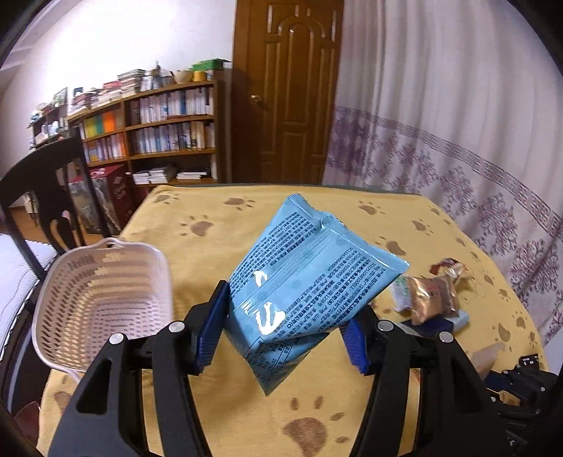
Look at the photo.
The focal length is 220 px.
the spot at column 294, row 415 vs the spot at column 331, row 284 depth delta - 6.2 cm
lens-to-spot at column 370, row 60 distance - 92.1 cm
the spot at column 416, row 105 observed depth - 68.5 cm
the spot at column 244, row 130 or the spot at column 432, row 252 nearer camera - the spot at column 432, row 252
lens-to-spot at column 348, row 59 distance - 102.7 cm
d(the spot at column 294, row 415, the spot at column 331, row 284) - 16.6 cm
